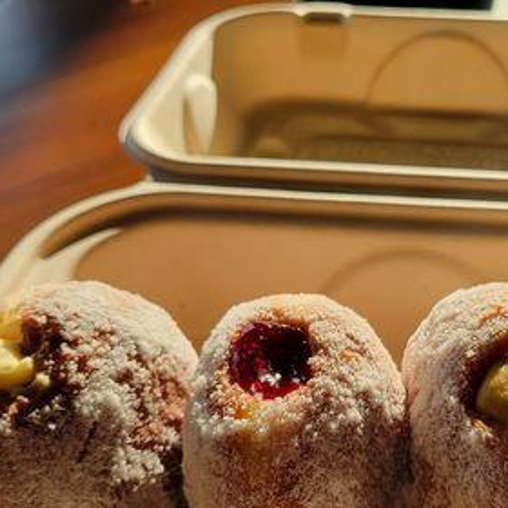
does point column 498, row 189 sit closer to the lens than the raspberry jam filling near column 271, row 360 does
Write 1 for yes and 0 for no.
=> 0
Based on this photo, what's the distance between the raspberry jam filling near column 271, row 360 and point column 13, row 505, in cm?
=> 8.0 cm
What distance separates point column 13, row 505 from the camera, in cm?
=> 31.3 cm
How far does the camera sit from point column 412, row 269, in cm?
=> 42.9 cm
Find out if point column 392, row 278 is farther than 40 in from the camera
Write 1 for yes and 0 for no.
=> 0
